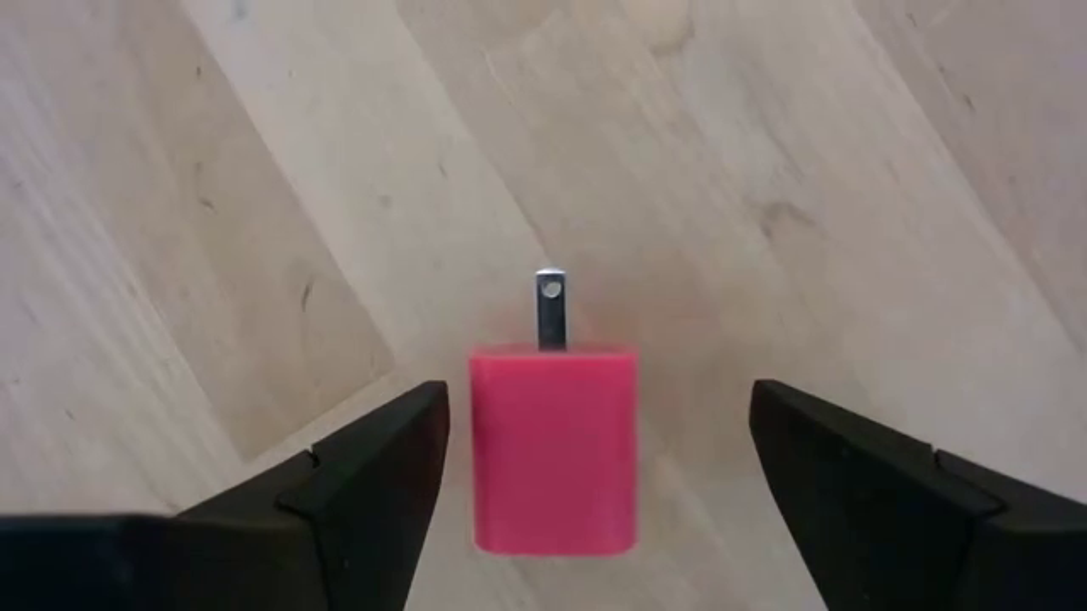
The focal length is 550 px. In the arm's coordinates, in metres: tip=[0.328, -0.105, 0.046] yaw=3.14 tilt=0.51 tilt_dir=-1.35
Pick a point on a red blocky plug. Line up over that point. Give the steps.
Red blocky plug: pixel (556, 448)
Spot straight below the gripper: (599, 400)
Error right in the image: about -0.008 m
Error up in the image: about -0.009 m
Image right, in the arm's axes = (cos(yaw), sin(yaw)) = (cos(3.14), sin(3.14)) = (-1.000, 0.002)
Image up, in the arm's axes = (-sin(yaw), cos(yaw)) = (-0.002, -1.000)
Move = error right * image right + error up * image up = -0.008 * (-1.000, 0.002) + (-0.009) * (-0.002, -1.000) = (0.008, 0.009) m
New position = tip + move = (0.328, -0.105) + (0.008, 0.009) = (0.336, -0.096) m
Distance to move = sqrt(0.008^2 + 0.009^2) = 0.012 m
Already lined up (within 0.02 m)? 0.012 < 0.02, so yes
